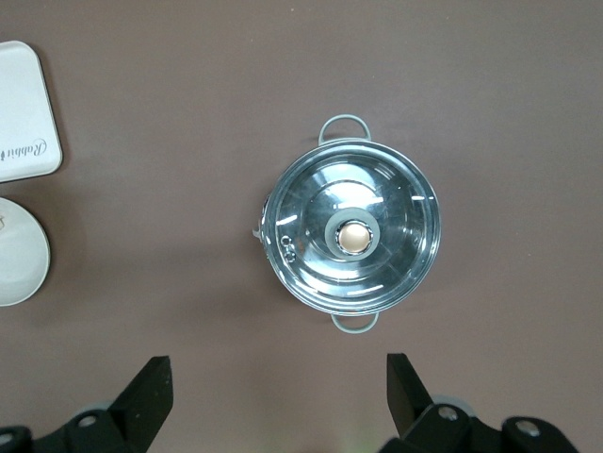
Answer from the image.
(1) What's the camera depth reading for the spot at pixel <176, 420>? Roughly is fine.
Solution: approximately 69 cm
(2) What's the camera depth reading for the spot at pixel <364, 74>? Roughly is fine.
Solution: approximately 59 cm
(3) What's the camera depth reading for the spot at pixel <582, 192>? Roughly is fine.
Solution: approximately 60 cm
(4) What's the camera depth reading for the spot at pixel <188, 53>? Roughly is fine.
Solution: approximately 60 cm
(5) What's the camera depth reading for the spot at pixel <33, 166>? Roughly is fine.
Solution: approximately 63 cm
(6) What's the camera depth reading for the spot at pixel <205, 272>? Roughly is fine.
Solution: approximately 65 cm
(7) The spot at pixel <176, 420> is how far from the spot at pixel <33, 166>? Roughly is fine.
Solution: approximately 53 cm
